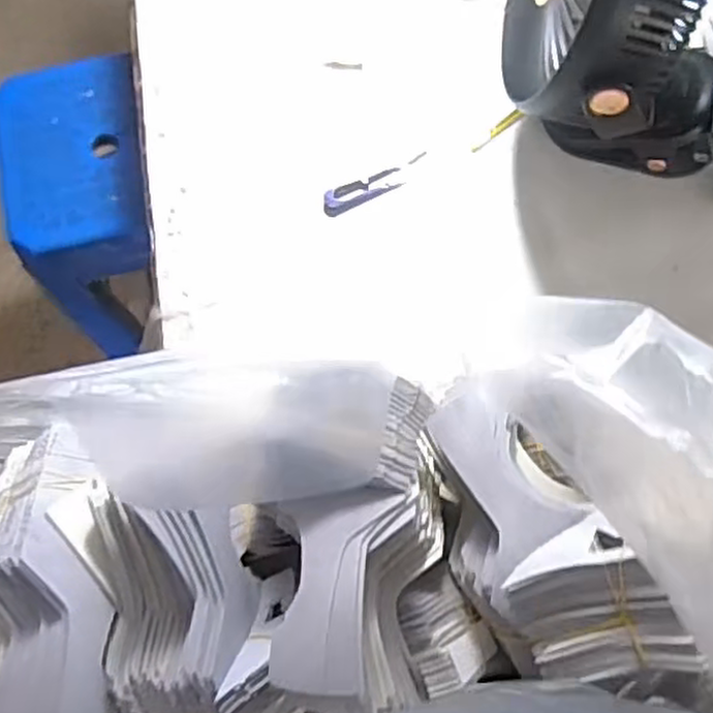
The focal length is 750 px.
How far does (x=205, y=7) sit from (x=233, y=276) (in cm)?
27.5

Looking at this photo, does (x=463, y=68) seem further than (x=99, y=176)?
No

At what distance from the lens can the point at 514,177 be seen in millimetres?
669

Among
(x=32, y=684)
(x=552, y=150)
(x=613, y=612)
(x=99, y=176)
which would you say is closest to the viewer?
(x=613, y=612)

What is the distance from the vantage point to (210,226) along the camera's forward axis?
69.1 centimetres

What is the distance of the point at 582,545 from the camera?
0.41 meters

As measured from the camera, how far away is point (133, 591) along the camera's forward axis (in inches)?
17.92

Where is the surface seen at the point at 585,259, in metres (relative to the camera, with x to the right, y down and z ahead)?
(0.203, -0.085, 0.640)

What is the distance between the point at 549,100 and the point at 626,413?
0.29m

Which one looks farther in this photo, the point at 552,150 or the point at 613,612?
the point at 552,150

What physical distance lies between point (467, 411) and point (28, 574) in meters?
0.27

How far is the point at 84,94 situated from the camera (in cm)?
100.7

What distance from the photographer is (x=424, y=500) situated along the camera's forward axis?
0.47 m

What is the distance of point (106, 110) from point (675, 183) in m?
0.73

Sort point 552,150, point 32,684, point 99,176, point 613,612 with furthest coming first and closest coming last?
point 99,176 → point 552,150 → point 32,684 → point 613,612

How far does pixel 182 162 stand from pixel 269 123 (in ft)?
0.29

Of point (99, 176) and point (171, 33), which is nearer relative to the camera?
point (171, 33)

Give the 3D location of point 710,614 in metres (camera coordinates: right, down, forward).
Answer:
(0.134, 0.097, 0.269)

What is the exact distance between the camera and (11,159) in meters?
0.96

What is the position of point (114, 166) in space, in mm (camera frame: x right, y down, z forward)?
(-306, -245, 1007)

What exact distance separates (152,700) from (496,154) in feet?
1.67

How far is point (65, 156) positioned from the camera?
3.208 ft

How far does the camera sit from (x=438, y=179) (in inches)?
26.93
